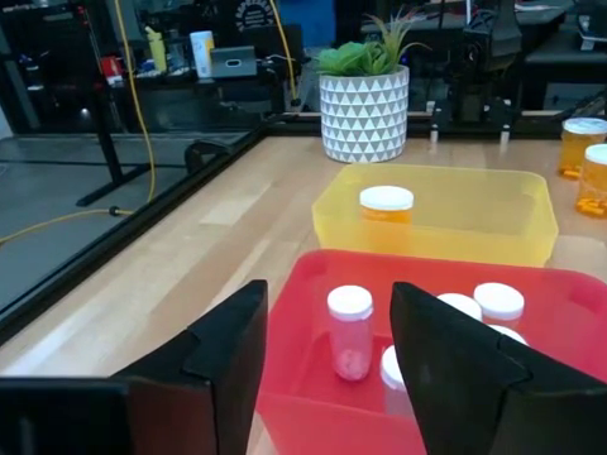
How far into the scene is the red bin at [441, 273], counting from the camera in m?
0.266m

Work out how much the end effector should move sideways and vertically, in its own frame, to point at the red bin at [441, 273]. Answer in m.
right by 0.085m, down by 0.061m

